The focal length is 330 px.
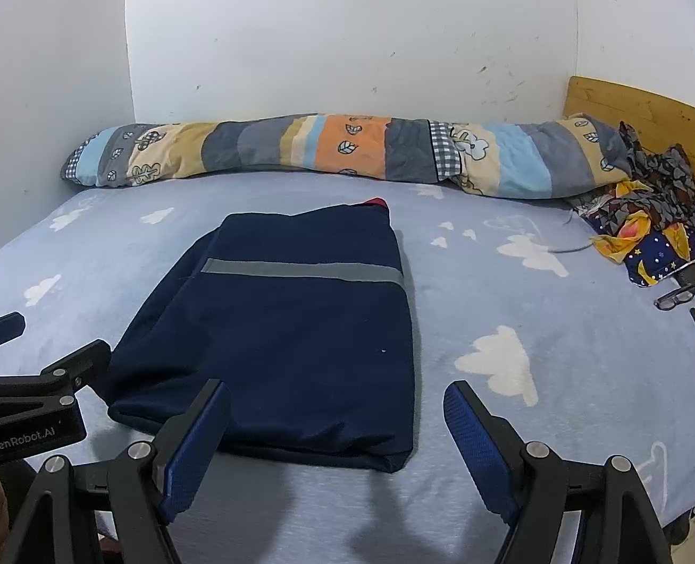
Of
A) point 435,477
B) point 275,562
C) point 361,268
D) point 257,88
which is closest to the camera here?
point 275,562

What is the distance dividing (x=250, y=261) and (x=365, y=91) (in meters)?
0.98

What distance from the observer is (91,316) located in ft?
1.20

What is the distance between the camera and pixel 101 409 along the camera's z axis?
250 mm

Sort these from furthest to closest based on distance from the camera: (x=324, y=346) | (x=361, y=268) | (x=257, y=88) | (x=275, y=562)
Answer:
(x=257, y=88) > (x=361, y=268) > (x=324, y=346) > (x=275, y=562)

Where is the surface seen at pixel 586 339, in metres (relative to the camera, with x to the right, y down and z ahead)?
(0.314, 0.071, 0.340)

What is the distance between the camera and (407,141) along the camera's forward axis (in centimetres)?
66.1

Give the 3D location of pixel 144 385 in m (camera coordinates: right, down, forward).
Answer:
(-0.168, 0.085, 0.224)

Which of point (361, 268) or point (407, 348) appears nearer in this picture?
point (407, 348)

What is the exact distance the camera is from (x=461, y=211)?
59.5 centimetres

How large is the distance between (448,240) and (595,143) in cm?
46.4

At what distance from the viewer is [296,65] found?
3.252 feet

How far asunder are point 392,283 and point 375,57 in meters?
1.00

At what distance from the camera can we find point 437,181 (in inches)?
27.95

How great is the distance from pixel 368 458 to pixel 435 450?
60mm

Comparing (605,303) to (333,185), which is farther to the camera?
(333,185)

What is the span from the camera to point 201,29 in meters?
0.88

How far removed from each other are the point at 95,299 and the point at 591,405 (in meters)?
0.68

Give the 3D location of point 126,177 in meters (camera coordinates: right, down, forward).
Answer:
(-0.627, -0.309, 0.749)

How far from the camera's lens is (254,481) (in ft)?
0.73

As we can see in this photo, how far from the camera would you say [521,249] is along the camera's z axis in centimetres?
49.3

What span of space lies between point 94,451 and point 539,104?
4.964 feet

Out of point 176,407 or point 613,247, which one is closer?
point 176,407
